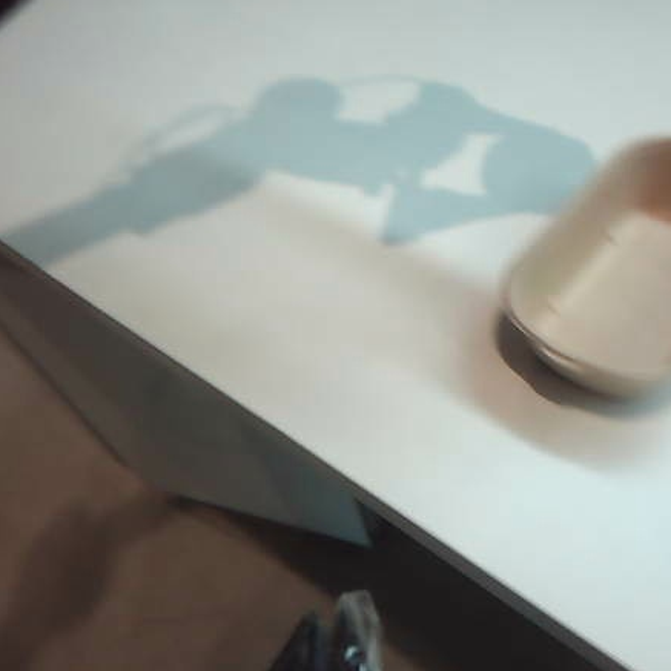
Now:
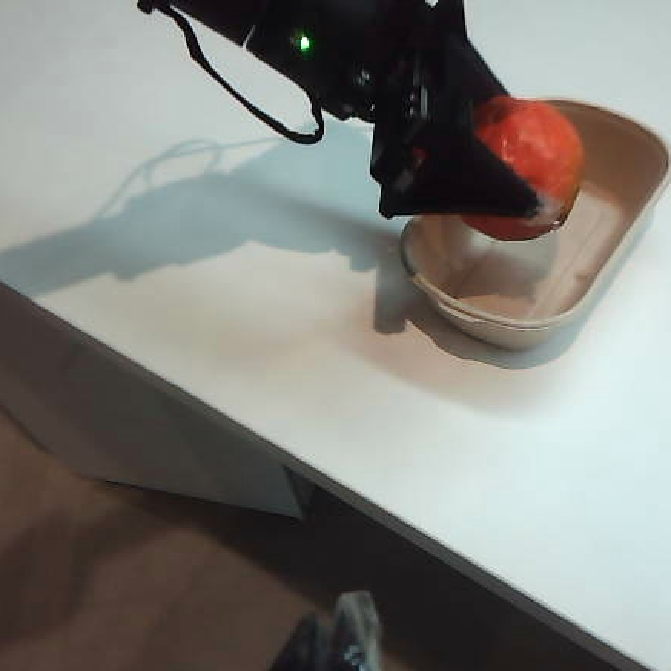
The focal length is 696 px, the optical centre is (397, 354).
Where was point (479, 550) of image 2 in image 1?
[571, 617]
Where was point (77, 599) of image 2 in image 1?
[145, 611]
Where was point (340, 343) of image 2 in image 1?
[429, 379]
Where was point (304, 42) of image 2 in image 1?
moved
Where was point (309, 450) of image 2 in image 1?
[392, 491]
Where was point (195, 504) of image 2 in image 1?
[265, 525]
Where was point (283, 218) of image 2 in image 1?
[377, 248]
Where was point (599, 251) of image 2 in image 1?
out of view
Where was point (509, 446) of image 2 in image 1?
[607, 504]
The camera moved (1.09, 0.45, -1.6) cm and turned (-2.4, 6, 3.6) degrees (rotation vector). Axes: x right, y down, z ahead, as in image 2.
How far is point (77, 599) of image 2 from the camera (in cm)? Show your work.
Match in image 1: (145, 611)
Lens distortion: small
Corrected for the turn = (145, 611) rotated by (2.4, -6, -3.6) degrees = (80, 607)
Shift in y = 607 - 599 = 8 px, too small to triangulate
Estimated depth ≈ 106.5 cm
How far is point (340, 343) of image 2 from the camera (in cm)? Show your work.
Match in image 1: (429, 379)
Lens distortion: small
Corrected for the turn = (429, 379) rotated by (2.4, -6, -3.6) degrees = (357, 350)
Shift in x = 357 - 340 = 17 px
Pixels from centre = 357 - 397 = -40 px
Depth = (focal length × move right - pixels from centre × move ahead) / shift = (696 × 1.09 - (-40) × (-1.6)) / 17 = (758.64 - 64) / 17 = 694.64 / 17 = 40.9 cm
